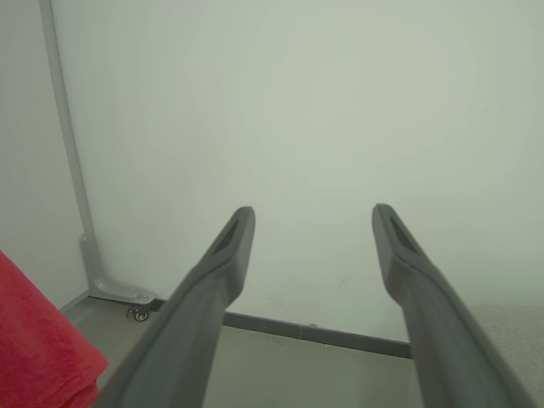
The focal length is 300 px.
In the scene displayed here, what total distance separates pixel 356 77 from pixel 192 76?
0.367 metres

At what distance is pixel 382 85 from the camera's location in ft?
1.898

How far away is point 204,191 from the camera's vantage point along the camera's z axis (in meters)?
0.787

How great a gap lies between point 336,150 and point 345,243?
0.723ft

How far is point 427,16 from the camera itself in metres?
0.521

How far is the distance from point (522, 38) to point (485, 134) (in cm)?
16.3

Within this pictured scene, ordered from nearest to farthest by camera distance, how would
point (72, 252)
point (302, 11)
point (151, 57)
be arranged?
point (302, 11) → point (151, 57) → point (72, 252)

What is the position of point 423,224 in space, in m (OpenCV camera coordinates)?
(0.333, 0.044, 0.623)

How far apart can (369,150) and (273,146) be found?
0.215 metres

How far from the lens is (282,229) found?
0.743m

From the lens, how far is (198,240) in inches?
32.93

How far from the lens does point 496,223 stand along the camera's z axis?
0.570m

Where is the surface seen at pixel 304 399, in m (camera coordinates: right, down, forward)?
(0.074, 0.450, 0.641)

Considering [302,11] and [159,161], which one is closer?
[302,11]

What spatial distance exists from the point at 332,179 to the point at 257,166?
0.181 metres

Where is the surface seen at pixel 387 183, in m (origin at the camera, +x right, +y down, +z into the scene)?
(0.250, -0.045, 0.626)

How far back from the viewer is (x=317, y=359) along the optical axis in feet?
2.448

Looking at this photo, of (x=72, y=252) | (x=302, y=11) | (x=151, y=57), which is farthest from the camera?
(x=72, y=252)

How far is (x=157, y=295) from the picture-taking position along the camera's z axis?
0.949 metres

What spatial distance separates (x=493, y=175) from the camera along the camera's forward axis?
0.549m

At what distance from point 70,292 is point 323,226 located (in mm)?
761

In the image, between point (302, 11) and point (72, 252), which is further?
point (72, 252)
